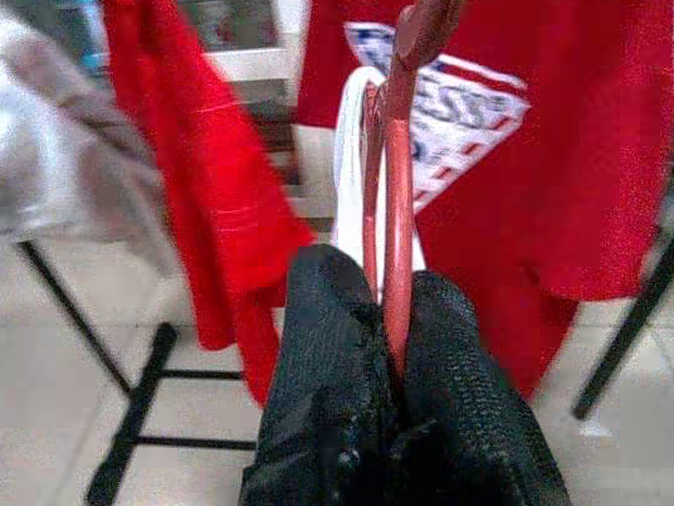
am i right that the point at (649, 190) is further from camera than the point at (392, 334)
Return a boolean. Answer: True
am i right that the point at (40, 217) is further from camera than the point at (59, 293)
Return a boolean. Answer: False
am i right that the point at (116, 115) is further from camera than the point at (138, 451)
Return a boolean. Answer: False
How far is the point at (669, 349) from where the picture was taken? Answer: Roughly 1014 millimeters.
